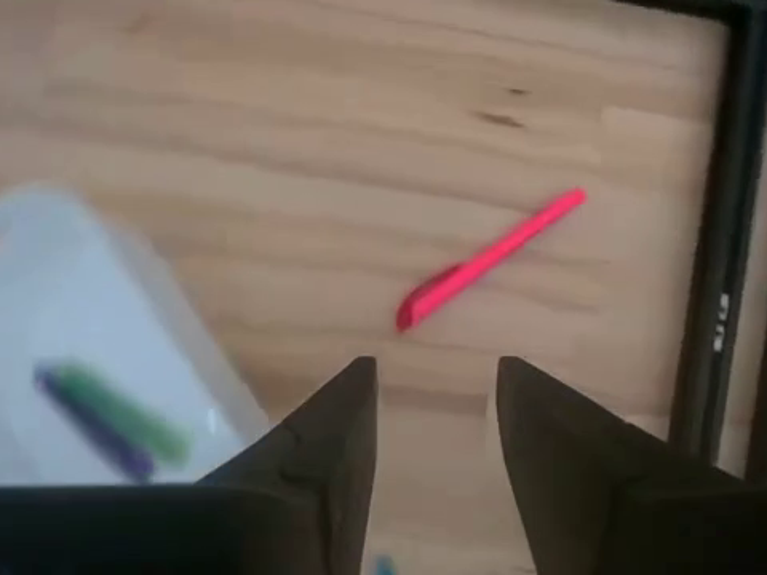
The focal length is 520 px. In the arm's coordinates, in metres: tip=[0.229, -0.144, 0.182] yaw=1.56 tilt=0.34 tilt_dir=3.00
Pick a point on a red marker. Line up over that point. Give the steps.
Red marker: at (489, 261)
Going straight down, the gripper lands at: (394, 313)
Gap right in the image ~ 0.056 m
Gap up in the image ~ 0.031 m
Image right, in the arm's axes = (cos(yaw), sin(yaw)) = (cos(1.56), sin(1.56)) = (0.011, 1.000)
Image up, in the arm's axes = (-sin(yaw), cos(yaw)) = (-1.000, 0.011)
Move = gap right * image right + gap up * image up = 0.056 * (0.011, 1.000) + 0.031 * (-1.000, 0.011) = (-0.030, 0.056) m
Target = tip + move = (0.229, -0.144) + (-0.030, 0.056) = (0.199, -0.088) m
Distance to move = sqrt((-0.030)**2 + 0.056**2) = 0.064 m
Lined up to begin with (within 0.02 m)? 0.064 >= 0.02, so no
